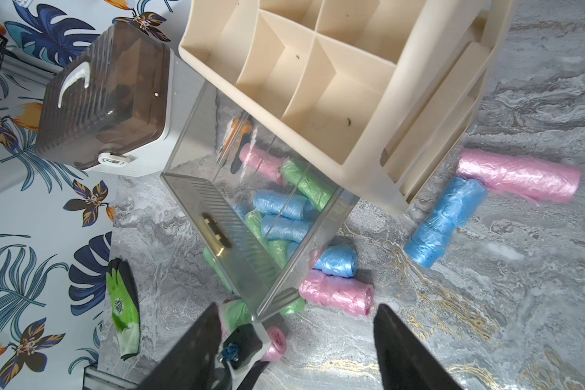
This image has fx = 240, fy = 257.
Operator: To bring the pink roll at pixel 528,176 to the blue roll at pixel 336,262, is the motion to the right or to the left in the image?
(a) right
(b) left
Robot: b
Operator: To be placed on the blue roll at pixel 336,262, does the beige organizer at pixel 353,60 have to go down or up in the frame?
(a) up
(b) down
Robot: b
Operator: Looking from the blue roll at pixel 336,262 in the image, is the pink roll at pixel 528,176 up or down?
(a) up
(b) down
Robot: a
Operator: For the pink roll at pixel 528,176, the stationary target, which direction must the green roll at pixel 313,187 be moved horizontally in the image?
(a) left
(b) right
Robot: b
Operator: To place the pink roll at pixel 528,176 at the beige organizer at pixel 353,60, which direction across the image would it travel, left or right?
(a) left
(b) right
Robot: a
Operator: Compared with the beige organizer at pixel 353,60, is the pink roll at pixel 528,176 farther from the camera or closer to it?
(a) closer
(b) farther
Robot: b
